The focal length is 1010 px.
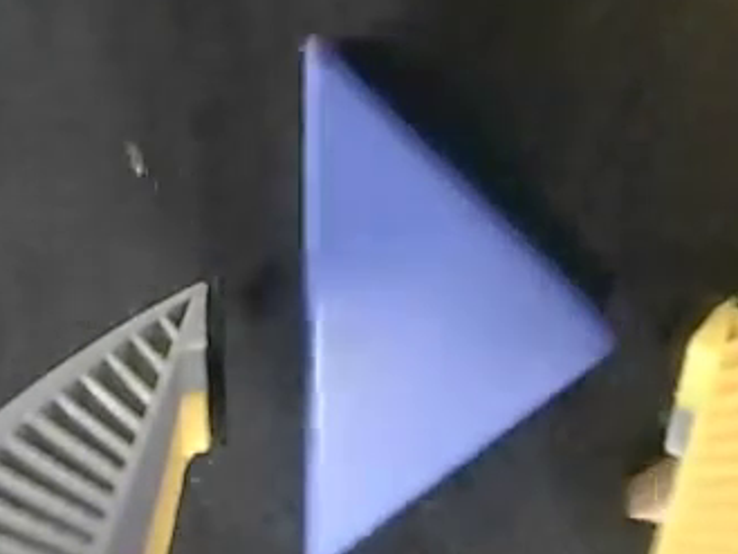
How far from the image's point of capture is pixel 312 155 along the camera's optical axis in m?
0.125

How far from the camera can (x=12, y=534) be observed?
0.088 meters

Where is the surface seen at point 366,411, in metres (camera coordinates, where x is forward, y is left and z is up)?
(0.134, 0.000, -0.017)

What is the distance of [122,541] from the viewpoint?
0.092m

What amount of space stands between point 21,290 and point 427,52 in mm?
68

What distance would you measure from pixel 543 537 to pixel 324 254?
49 mm

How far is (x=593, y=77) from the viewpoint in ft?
0.395

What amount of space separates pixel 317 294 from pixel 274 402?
0.067 ft

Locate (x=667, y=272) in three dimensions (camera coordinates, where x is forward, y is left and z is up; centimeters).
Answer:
(12.6, -3.6, 0.1)

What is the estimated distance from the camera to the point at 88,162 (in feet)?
0.441

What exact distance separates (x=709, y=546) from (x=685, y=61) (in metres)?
0.055

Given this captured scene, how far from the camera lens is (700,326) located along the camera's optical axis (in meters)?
0.128

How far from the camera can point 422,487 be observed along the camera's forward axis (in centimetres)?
13.8

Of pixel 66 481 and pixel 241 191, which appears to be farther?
pixel 241 191

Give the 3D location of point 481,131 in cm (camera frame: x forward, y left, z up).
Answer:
(12.4, -1.4, 1.8)

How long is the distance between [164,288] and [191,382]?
0.031 m

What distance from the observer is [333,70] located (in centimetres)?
12.1

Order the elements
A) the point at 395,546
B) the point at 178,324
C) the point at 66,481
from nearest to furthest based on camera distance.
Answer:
the point at 66,481, the point at 178,324, the point at 395,546

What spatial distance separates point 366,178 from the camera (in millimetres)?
125

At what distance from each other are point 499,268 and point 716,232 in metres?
0.026

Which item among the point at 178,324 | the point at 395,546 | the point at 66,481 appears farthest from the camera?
the point at 395,546

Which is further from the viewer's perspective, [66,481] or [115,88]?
[115,88]
